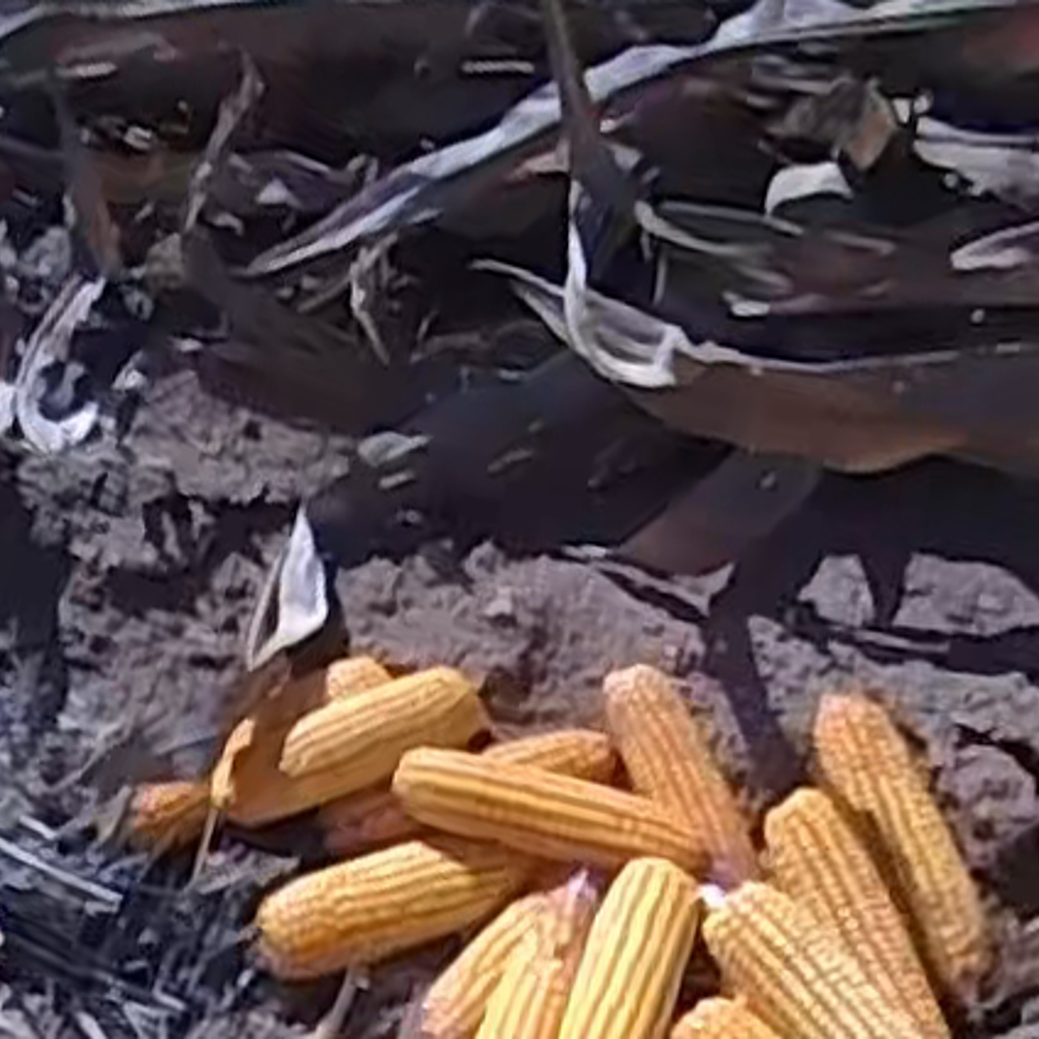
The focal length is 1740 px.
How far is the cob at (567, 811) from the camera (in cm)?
97.5
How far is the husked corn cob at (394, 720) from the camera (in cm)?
102.3
